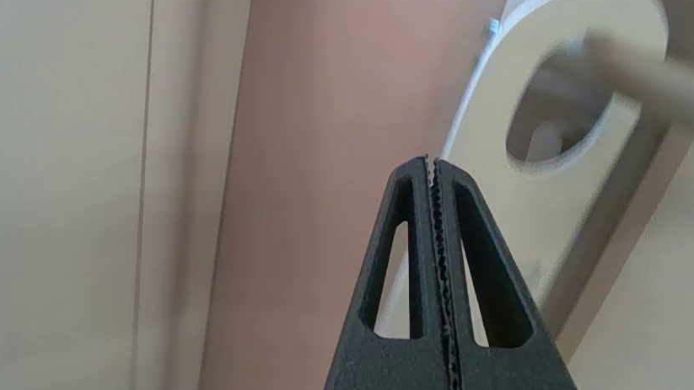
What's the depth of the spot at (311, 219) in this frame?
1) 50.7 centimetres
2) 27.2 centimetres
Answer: 1)
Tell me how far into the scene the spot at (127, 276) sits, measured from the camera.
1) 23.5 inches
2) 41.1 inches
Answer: 1)
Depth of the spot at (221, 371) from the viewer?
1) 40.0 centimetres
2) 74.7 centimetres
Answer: 2)
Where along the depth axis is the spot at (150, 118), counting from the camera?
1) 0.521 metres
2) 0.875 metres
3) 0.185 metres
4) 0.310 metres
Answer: 1)
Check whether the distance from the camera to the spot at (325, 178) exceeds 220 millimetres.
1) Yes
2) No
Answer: 1)
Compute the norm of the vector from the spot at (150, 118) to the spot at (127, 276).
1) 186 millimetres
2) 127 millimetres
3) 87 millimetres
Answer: 1)
